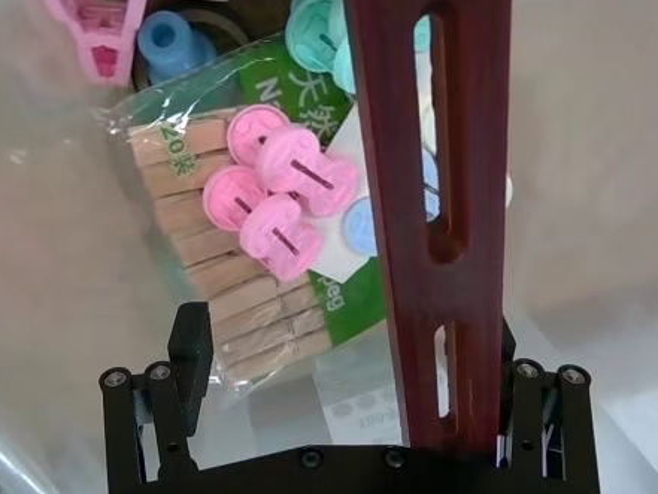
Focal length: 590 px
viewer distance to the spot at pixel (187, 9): 20.7 centimetres
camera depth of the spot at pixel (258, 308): 25.9 centimetres
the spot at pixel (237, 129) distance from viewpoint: 21.9 centimetres
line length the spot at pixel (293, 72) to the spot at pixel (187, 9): 4.3 centimetres
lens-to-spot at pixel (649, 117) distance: 27.4 centimetres
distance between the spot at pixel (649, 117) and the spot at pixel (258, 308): 19.7 centimetres
